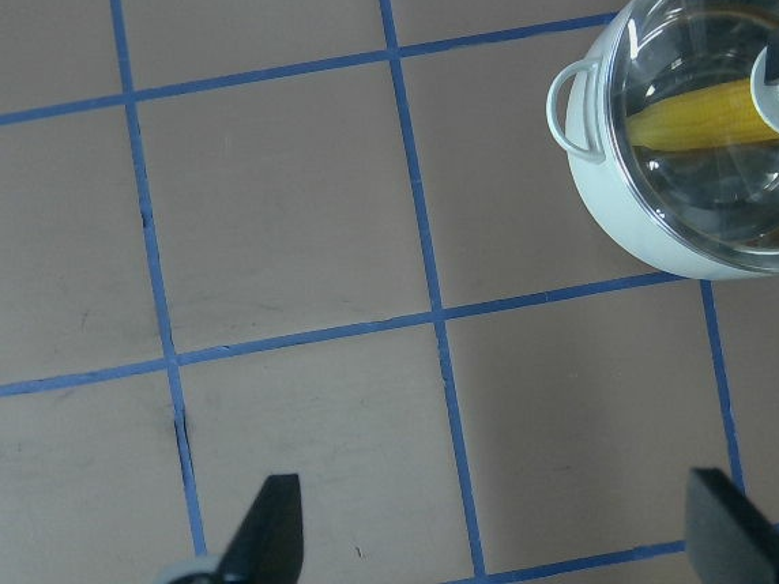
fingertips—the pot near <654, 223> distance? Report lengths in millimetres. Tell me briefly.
The gap from the gripper tips to the pot near <654, 223> is around 315 mm.
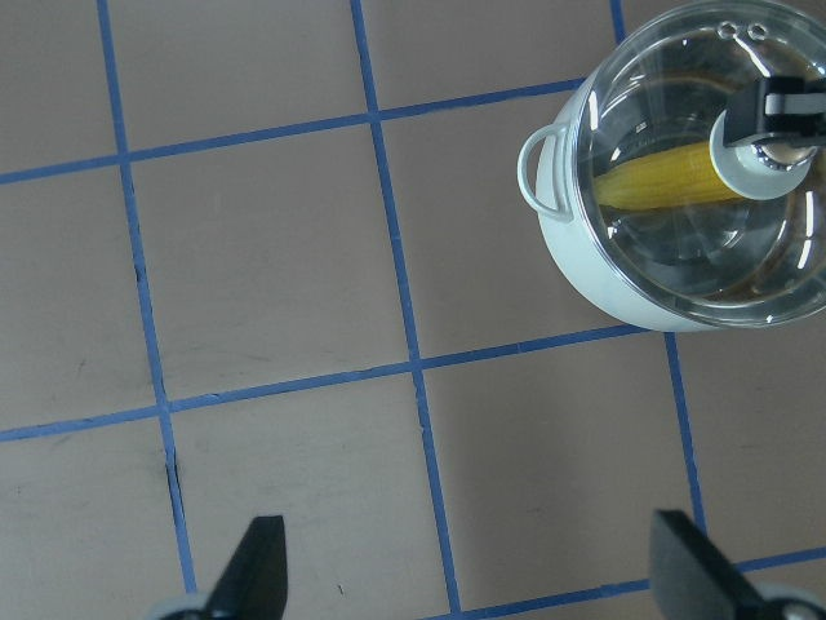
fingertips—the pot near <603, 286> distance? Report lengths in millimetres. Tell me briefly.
The gap from the gripper tips to the pot near <603, 286> is around 346 mm.
